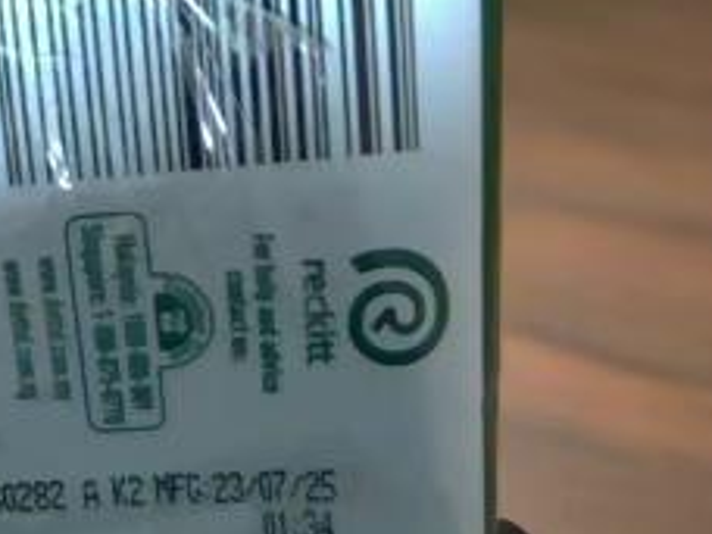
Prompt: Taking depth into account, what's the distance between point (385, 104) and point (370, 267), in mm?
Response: Roughly 10 millimeters.

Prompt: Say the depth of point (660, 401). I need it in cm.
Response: Roughly 22.7 centimeters.

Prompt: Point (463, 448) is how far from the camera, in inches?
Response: Roughly 2.8 inches.

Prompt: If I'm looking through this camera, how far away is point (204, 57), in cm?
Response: Roughly 6.1 centimeters.

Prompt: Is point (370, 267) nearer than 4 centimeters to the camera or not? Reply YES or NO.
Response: NO.

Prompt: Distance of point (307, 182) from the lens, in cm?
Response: Roughly 6.4 centimeters.

